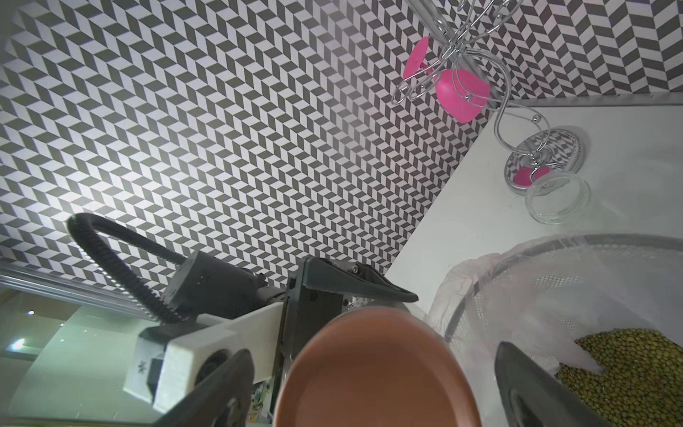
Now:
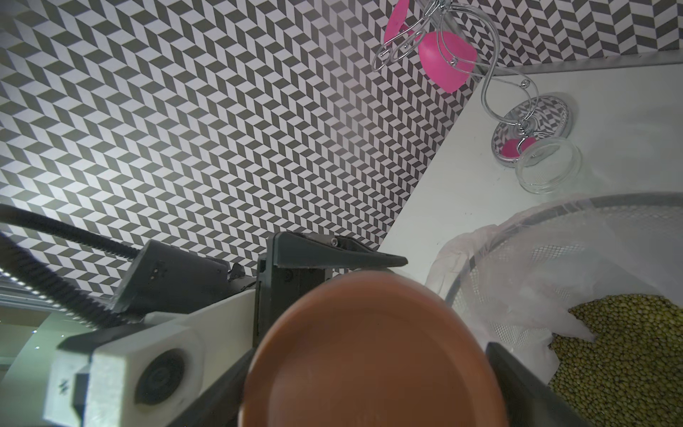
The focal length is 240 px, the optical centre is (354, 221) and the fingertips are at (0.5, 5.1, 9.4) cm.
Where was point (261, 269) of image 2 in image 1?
[291, 286]
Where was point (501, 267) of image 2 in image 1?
[504, 293]
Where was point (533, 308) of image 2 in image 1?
[536, 335]
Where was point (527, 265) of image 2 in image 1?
[529, 293]
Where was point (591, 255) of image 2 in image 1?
[589, 287]
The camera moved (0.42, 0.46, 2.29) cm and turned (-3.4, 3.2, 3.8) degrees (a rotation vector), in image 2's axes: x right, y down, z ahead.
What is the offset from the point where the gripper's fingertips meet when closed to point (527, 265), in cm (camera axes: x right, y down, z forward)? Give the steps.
Same point in image 1: (529, 293)
Lens distortion: small, but non-square pixels can throw off triangulation
Estimated depth ≈ 22.5 cm
Right of the camera ≈ 16.1 cm
Down from the camera ≈ 3.9 cm
From the fingertips = (right, down, depth) − fingertips = (16.1, 3.9, 22.5) − (0.5, 5.1, 9.4) = (15.6, -1.2, 13.1) cm
Between the fingers? no
